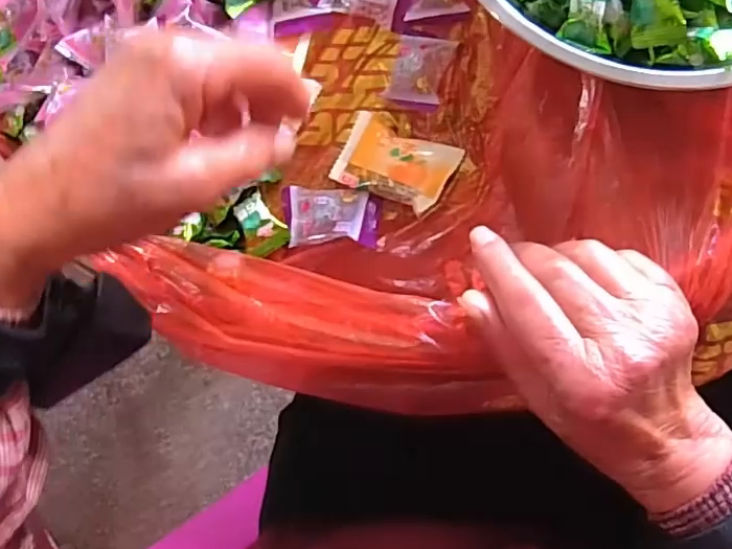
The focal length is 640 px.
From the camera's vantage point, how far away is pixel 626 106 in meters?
0.289

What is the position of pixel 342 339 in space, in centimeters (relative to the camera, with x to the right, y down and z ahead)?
(-1.1, 2.9, 29.0)

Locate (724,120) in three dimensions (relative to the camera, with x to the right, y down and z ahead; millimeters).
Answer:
(173, -71, 269)

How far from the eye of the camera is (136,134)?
7.74 inches

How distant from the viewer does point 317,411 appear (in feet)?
1.531

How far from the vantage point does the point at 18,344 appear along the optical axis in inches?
7.99

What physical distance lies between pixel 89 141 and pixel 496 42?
215 millimetres

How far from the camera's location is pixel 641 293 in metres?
0.240

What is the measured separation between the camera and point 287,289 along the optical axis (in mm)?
312

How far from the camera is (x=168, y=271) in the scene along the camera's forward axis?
0.316 meters

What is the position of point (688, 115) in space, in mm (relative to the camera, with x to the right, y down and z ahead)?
(155, -74, 274)

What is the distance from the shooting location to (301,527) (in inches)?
16.83

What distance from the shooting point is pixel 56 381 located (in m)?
0.243
